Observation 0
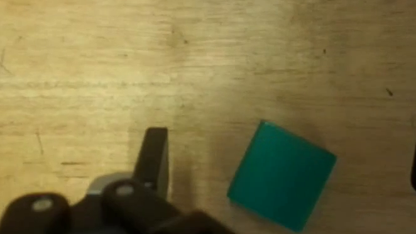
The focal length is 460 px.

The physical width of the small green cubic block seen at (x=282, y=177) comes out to 0.033 m.
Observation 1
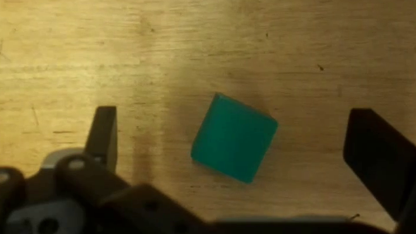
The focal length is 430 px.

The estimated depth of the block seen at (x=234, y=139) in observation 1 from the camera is 0.208 m.
